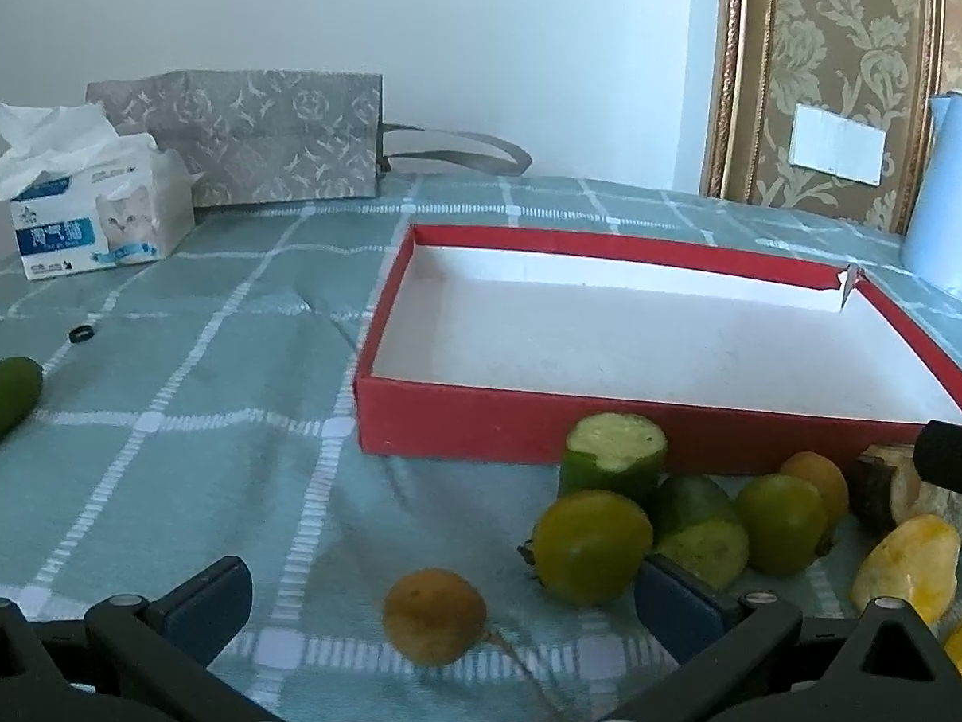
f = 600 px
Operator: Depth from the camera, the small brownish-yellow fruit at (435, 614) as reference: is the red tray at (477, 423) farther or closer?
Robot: farther
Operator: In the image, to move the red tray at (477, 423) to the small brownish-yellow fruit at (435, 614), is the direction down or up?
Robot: down
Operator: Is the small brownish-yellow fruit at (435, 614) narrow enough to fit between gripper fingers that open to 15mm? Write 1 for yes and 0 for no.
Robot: 0
